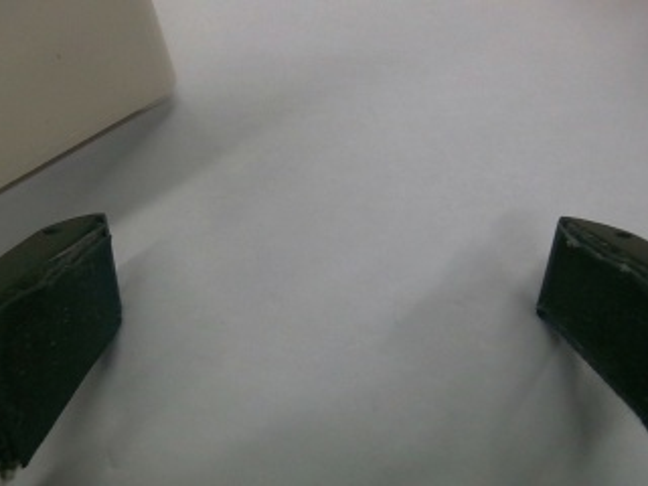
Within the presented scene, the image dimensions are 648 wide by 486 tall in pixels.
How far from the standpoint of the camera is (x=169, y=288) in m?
0.087

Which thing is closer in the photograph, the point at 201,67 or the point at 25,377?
the point at 25,377

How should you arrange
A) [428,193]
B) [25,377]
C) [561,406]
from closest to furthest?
[25,377]
[561,406]
[428,193]

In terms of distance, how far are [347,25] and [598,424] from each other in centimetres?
12.0

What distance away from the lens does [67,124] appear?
0.318ft

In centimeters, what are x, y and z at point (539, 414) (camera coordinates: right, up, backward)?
(3.9, -3.1, -8.2)

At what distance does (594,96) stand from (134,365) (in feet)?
0.458

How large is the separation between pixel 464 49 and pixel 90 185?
11.1 cm

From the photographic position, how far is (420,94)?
12.5 centimetres

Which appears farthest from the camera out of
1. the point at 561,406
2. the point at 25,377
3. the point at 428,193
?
the point at 428,193

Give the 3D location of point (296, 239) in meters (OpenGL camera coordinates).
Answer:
(-0.007, 0.001, -0.103)

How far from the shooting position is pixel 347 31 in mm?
133

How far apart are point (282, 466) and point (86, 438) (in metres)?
0.036

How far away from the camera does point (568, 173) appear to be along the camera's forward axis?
0.347 feet

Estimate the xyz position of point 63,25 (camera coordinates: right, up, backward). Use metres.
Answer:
(-0.054, 0.045, -0.088)

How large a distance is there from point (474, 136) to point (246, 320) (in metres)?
0.074

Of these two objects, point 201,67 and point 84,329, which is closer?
point 84,329

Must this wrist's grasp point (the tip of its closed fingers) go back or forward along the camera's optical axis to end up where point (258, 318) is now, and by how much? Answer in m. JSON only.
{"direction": "back", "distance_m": 0.026}

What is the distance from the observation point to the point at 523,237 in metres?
0.102

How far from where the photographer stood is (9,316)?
5.6 centimetres

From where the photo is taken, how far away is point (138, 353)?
82mm

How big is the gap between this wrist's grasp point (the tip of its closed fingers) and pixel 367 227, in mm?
11

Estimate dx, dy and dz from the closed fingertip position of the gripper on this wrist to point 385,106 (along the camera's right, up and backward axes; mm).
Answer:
(13, 40, -10)

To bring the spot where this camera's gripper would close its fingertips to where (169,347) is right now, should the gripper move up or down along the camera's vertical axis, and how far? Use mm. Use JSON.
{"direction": "down", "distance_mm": 18}

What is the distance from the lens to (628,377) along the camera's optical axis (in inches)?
2.76

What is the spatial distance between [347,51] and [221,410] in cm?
10.3

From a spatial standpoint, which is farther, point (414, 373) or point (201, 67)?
point (201, 67)
